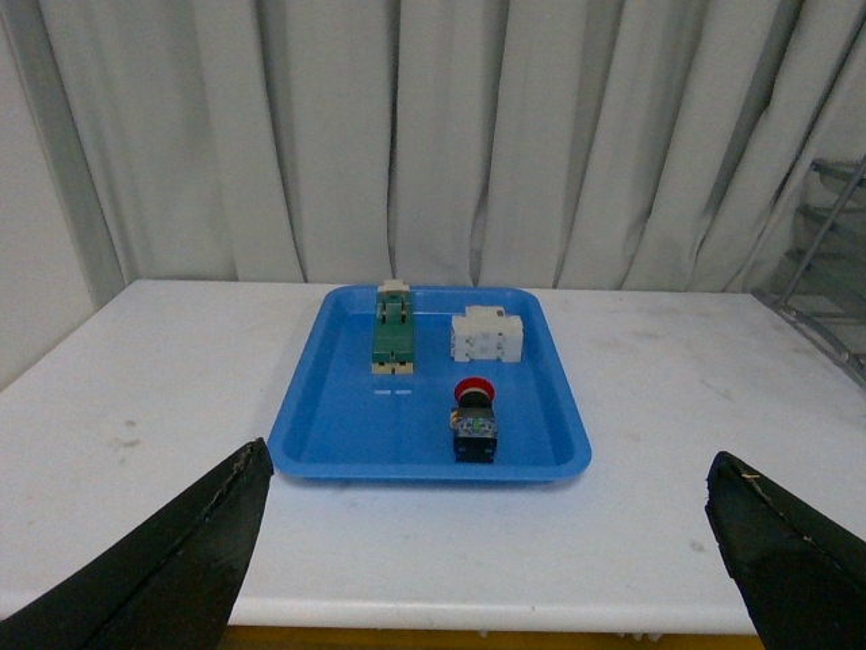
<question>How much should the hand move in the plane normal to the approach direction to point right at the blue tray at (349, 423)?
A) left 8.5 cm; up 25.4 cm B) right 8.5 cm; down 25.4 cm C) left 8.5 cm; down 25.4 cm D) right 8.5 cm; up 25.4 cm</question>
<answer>C)</answer>
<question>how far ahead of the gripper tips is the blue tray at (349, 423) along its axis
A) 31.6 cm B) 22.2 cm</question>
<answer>A)</answer>
